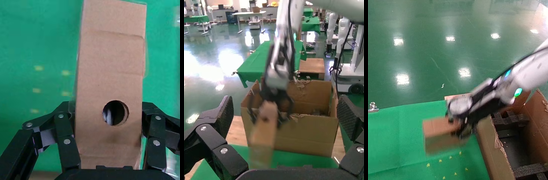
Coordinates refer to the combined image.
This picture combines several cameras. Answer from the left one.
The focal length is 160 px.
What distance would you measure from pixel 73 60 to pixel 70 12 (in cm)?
14.1

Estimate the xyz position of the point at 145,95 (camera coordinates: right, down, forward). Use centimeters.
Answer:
(16.6, 1.6, 47.8)

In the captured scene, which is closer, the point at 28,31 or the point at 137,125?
the point at 137,125

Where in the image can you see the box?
[111, 71]

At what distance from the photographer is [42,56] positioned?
0.442m

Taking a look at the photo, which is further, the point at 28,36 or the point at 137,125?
the point at 28,36

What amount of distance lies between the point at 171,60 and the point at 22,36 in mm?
441

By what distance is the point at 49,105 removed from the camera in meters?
0.430

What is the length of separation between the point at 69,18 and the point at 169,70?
338 millimetres

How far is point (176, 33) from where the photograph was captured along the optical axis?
20.59 inches

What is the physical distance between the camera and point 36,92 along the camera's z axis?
16.87 inches

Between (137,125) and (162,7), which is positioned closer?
(137,125)

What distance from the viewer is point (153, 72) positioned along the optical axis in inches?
19.28

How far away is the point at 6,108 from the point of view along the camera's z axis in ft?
1.359

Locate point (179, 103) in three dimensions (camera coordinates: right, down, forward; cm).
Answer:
(27.6, 4.1, 49.3)

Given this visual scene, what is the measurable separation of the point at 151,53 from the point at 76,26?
0.790 feet

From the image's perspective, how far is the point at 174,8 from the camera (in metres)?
0.534

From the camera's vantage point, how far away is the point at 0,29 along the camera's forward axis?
1.427 feet
